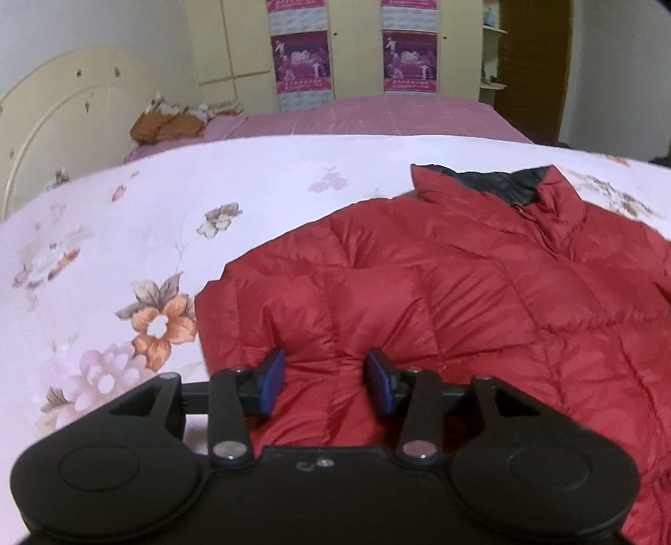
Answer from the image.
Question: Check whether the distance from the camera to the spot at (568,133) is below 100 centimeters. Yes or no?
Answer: No

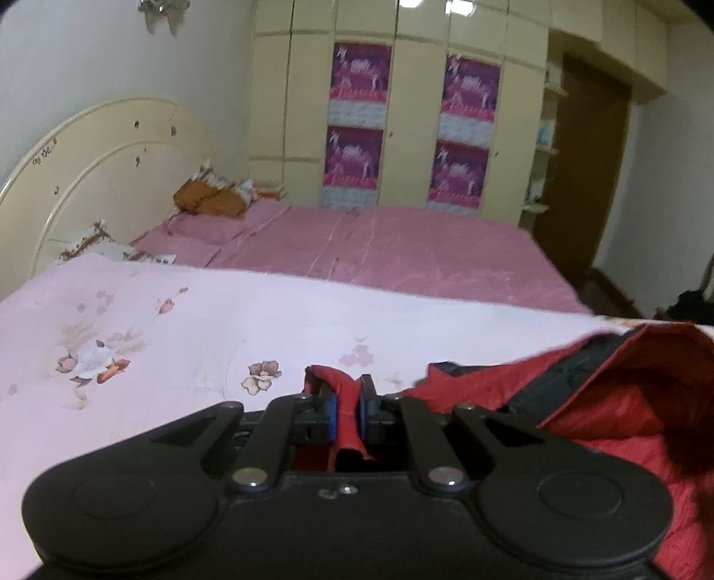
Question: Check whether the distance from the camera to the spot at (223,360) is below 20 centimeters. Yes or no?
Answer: No

